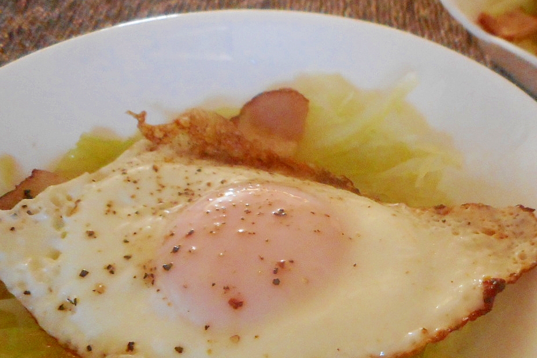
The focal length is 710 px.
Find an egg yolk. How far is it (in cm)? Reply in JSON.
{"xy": [248, 255], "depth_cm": 15.2}
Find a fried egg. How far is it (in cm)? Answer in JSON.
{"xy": [245, 266], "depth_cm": 15.1}
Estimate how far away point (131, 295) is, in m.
0.153
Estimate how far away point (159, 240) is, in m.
0.159
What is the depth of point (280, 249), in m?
0.153
